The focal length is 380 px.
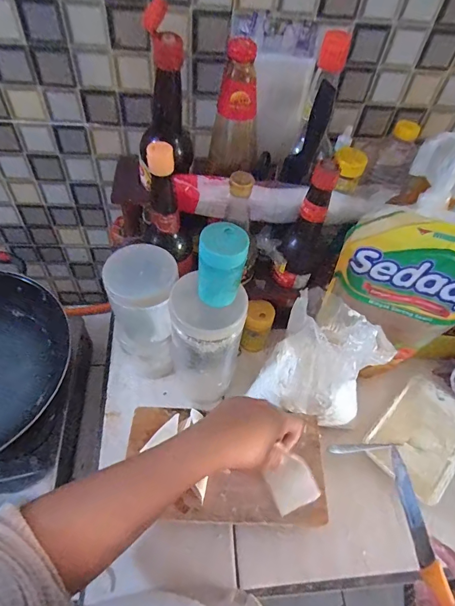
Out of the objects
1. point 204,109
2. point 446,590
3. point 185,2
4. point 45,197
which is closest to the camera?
point 446,590

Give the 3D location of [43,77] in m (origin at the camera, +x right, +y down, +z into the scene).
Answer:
(-0.242, -0.296, 0.500)

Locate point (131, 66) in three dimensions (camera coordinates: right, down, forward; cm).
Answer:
(-12.7, -31.2, 50.2)

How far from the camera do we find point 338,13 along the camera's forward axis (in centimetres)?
46.3

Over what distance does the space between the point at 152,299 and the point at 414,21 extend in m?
0.473

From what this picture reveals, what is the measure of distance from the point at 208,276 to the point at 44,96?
366 mm

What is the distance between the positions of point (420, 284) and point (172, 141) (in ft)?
1.193

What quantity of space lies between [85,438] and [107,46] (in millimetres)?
641

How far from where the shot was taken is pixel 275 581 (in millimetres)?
457

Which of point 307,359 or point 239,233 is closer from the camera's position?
point 239,233

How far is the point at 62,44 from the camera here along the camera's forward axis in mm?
472

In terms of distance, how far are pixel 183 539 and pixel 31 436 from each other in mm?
298

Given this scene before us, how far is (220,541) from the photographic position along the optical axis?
48.4cm

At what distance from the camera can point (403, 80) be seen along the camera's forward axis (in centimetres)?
53.0

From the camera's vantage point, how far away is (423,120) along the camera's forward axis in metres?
0.577

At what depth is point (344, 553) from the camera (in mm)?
485

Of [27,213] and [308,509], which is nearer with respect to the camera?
[308,509]

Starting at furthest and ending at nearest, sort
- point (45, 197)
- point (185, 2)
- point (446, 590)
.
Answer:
point (45, 197), point (185, 2), point (446, 590)

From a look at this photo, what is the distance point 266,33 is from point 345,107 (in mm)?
157

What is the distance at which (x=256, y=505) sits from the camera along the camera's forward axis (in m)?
0.452

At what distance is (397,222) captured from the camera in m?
0.440

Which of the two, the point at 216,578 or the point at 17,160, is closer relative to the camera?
the point at 216,578

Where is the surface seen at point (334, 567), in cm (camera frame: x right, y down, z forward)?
(13.3, 32.8, 47.2)
